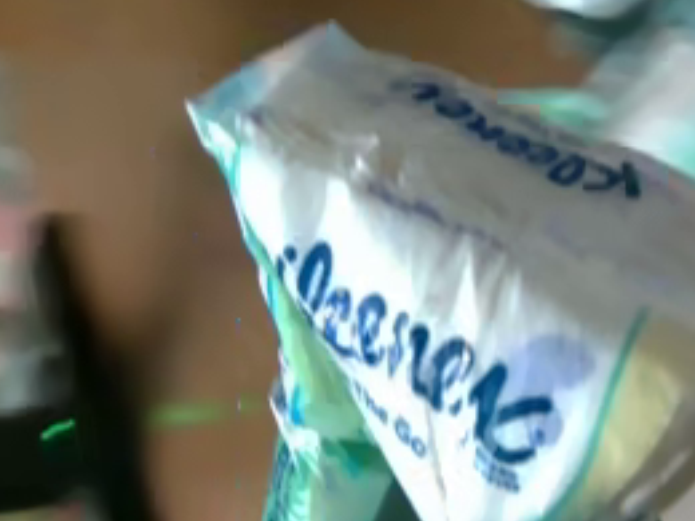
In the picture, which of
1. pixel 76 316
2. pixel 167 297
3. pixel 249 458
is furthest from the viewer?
pixel 76 316

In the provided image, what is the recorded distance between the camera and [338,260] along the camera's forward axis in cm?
8.5

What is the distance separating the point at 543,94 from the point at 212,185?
26.3cm

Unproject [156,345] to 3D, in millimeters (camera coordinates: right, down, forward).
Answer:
(-109, 49, 540)

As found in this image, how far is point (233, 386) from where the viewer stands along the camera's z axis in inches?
17.87

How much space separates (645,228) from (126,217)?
543 mm

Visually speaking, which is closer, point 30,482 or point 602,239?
point 602,239

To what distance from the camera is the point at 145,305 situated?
21.99 inches

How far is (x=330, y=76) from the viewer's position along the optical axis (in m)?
0.100

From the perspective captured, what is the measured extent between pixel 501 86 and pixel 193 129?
0.256 m

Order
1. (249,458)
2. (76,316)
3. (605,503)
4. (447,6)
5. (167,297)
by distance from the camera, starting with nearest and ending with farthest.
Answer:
(605,503), (447,6), (249,458), (167,297), (76,316)

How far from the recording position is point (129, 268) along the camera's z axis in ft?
1.915

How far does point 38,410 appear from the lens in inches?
23.42

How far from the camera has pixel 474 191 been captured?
8.1 centimetres

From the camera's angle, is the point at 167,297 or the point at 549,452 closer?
the point at 549,452

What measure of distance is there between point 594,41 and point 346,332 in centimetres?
17.1

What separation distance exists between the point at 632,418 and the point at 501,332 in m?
0.013

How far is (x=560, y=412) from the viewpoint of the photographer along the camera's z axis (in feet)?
0.219

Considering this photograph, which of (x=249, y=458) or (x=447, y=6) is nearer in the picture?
(x=447, y=6)

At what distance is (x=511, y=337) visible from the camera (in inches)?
2.77

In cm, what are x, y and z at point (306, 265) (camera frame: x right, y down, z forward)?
(-0.4, 0.0, 8.8)

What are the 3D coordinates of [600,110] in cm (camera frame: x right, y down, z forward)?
(6.3, -3.7, 20.8)

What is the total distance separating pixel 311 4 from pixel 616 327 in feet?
1.178
